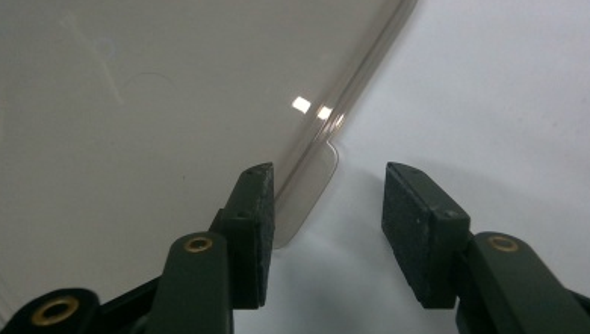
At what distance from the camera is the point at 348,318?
0.344 ft

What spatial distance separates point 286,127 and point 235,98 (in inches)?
1.08

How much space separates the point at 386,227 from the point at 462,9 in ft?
0.286

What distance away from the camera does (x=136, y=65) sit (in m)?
0.159

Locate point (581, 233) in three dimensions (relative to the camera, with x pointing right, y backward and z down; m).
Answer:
(0.085, -0.094, 0.020)

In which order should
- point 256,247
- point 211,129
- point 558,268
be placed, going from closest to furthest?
point 256,247, point 558,268, point 211,129

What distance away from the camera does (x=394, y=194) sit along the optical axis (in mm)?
87

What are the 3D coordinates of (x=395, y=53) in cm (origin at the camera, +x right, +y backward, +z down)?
(3.9, -12.5, -4.3)

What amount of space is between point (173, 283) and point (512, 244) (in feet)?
0.221

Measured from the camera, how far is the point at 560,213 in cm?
9.7

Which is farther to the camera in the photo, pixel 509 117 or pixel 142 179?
pixel 142 179

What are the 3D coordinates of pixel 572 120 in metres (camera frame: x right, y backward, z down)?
(0.089, -0.103, -0.015)

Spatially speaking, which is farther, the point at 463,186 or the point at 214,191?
the point at 214,191

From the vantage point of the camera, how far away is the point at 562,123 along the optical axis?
103mm

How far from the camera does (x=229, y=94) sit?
14.0 cm

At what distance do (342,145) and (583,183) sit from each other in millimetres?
75

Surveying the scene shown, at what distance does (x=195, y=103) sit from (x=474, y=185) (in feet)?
0.371

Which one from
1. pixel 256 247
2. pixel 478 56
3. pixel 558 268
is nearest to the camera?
pixel 256 247

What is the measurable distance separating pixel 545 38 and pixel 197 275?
0.133 metres

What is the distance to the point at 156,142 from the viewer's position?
143mm

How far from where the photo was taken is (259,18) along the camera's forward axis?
5.77 inches

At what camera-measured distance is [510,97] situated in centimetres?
11.0

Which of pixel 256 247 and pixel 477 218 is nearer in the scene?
pixel 256 247
